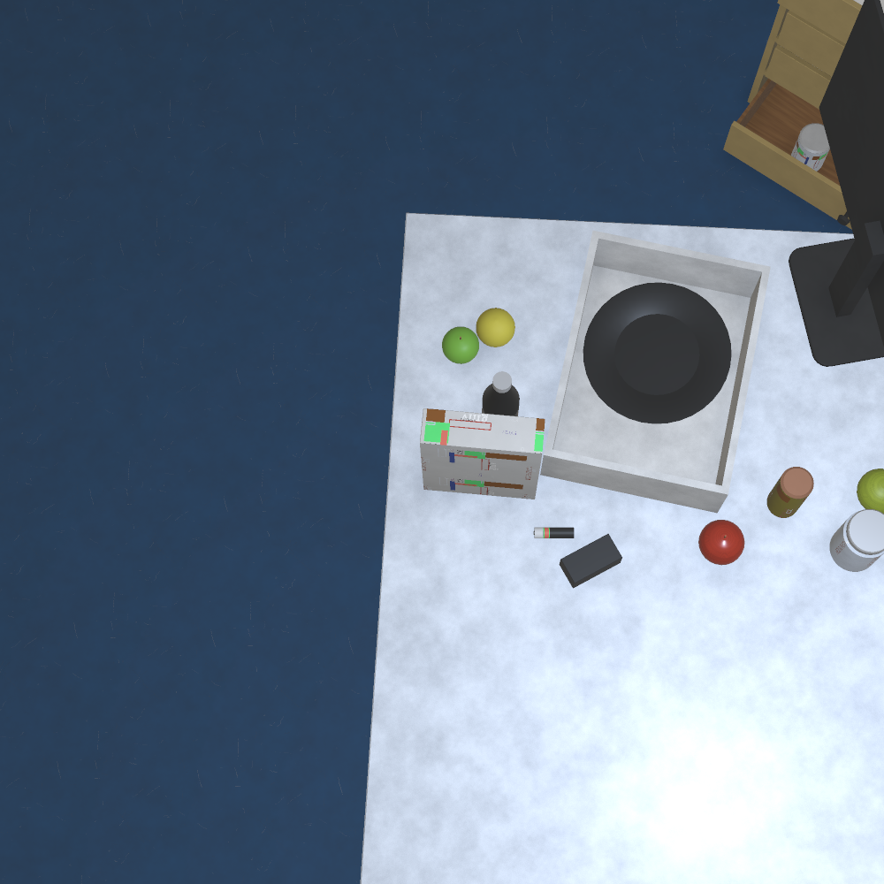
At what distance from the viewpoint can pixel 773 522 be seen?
2.788 m

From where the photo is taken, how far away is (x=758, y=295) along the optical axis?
109.24 inches

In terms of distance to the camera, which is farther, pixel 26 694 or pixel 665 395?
pixel 26 694

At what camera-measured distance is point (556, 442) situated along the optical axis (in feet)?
9.281

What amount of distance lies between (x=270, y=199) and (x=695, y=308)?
4.474 feet

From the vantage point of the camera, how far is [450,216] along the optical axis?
2.952m

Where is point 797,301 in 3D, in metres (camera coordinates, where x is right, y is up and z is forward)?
(0.612, 0.241, 2.899)

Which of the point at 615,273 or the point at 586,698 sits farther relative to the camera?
the point at 615,273

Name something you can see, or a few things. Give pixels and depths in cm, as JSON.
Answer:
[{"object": "jar", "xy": [858, 541], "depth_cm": 264.4}, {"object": "can", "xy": [790, 491], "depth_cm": 266.4}]

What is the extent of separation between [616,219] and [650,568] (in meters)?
1.259

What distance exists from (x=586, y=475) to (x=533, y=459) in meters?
0.207

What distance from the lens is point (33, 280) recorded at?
12.404ft

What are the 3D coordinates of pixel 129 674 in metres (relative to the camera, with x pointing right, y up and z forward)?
(-0.654, -0.487, 3.524)

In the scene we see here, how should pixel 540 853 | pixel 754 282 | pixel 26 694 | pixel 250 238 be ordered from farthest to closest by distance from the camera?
pixel 250 238
pixel 26 694
pixel 754 282
pixel 540 853

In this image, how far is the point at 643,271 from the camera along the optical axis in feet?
9.504

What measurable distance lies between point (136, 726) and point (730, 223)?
1.708 meters

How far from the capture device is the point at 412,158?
3.855 meters

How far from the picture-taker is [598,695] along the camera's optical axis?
271.0 centimetres
